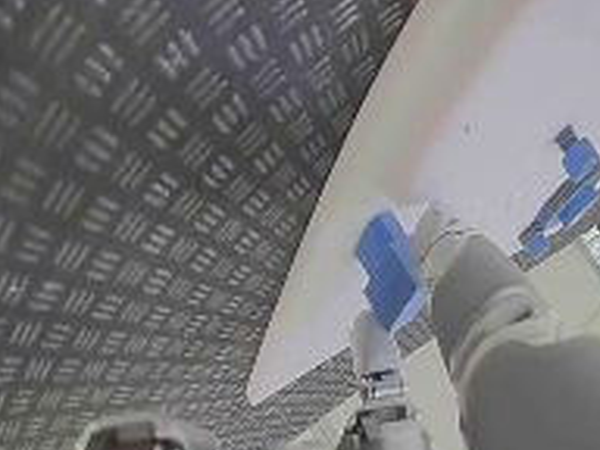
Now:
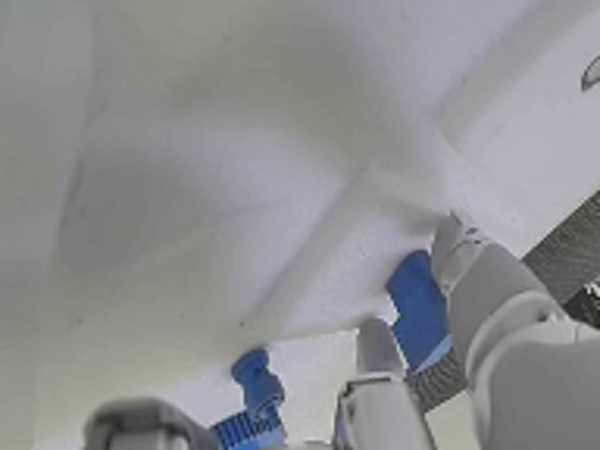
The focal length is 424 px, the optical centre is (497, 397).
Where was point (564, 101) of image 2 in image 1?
out of view
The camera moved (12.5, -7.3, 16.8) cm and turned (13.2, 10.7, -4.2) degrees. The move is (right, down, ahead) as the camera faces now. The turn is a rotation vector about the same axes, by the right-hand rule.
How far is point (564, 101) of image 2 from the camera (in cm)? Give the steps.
In image 1: out of view, so can't triangulate
Depth by eye: about 11.4 cm
